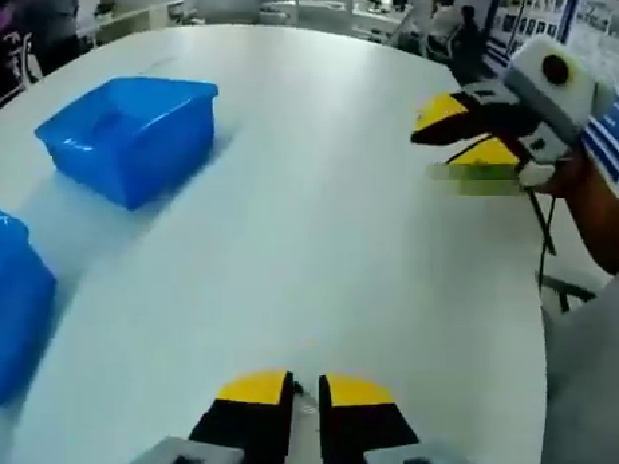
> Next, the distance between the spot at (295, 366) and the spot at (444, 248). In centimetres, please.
13.7cm
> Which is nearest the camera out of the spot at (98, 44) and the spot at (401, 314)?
The spot at (401, 314)
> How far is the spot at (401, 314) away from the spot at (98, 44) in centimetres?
432.2cm
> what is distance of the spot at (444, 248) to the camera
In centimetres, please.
19.5cm
